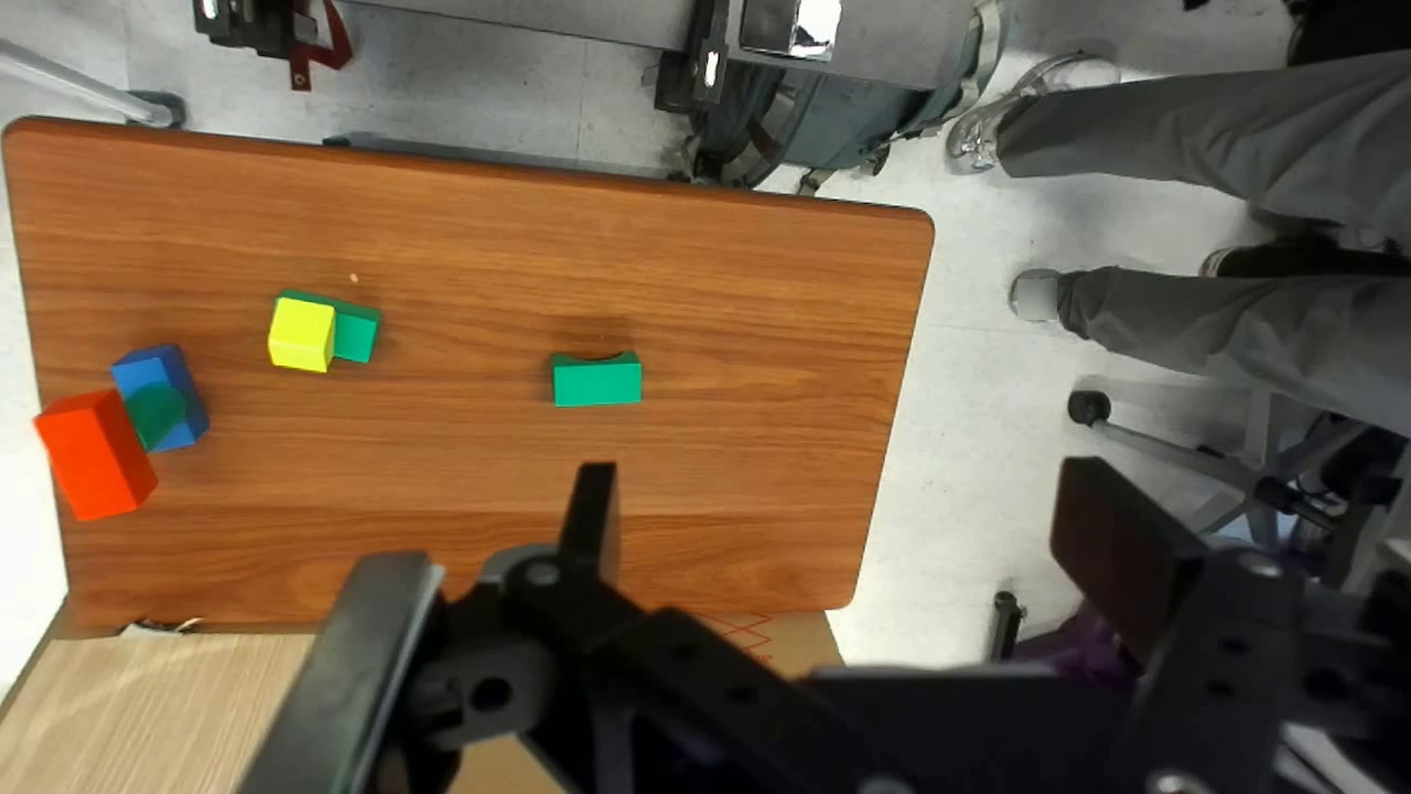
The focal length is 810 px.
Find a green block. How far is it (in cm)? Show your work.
Position in the image: (590, 382)
Opposite edges: (553, 381), (642, 377)
Size in pixels = √((642 - 553)² + (381 - 377)²) = 89 px
Actual size ≈ 5.9 cm
Distance = focal length × actual size / size in pixels = 810 × 5.9 / 89 = 53.7 cm
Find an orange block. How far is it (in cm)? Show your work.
Position in the image: (105, 475)
Opposite edges: (70, 398), (122, 512)
Size in pixels = √((122 - 70)² + (512 - 398)²) = 125 px
Actual size ≈ 6.3 cm
Distance = focal length × actual size / size in pixels = 810 × 6.3 / 125 = 40.8 cm
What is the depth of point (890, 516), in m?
1.527
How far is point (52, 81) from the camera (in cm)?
92.9
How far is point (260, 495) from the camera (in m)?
0.557
